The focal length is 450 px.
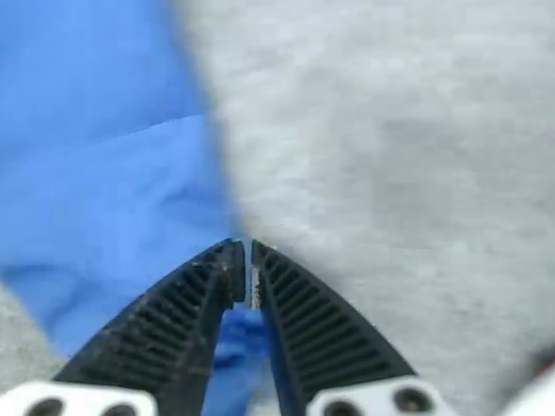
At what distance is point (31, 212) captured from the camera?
0.564ft

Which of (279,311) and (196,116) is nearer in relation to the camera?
(279,311)

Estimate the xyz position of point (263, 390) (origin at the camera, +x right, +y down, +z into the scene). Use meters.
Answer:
(-0.006, 0.079, 0.199)

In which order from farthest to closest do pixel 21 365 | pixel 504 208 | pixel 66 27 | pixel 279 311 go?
pixel 21 365
pixel 504 208
pixel 66 27
pixel 279 311

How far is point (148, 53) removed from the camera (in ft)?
0.468

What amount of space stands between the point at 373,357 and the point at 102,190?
0.119 m

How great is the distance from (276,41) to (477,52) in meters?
0.062

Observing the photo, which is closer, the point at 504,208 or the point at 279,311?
the point at 279,311

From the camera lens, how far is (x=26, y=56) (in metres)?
0.144

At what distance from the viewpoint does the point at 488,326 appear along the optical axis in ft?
0.625

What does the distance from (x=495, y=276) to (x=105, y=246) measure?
0.501 feet

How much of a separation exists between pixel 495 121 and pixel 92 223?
149 mm

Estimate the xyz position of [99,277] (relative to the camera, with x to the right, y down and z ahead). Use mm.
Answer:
(-72, 28, 184)

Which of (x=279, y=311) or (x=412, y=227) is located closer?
(x=279, y=311)

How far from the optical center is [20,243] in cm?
17.7

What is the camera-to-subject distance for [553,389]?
174mm

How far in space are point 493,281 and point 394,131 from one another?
0.249ft

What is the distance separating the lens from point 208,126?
0.153 m

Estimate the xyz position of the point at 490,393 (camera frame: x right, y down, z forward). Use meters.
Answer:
(0.096, 0.084, 0.209)

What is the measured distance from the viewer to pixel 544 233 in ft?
0.555

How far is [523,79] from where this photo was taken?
0.471 ft

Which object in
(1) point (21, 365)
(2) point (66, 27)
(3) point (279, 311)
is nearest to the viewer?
(3) point (279, 311)

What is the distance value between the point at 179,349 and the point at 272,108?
0.285 feet
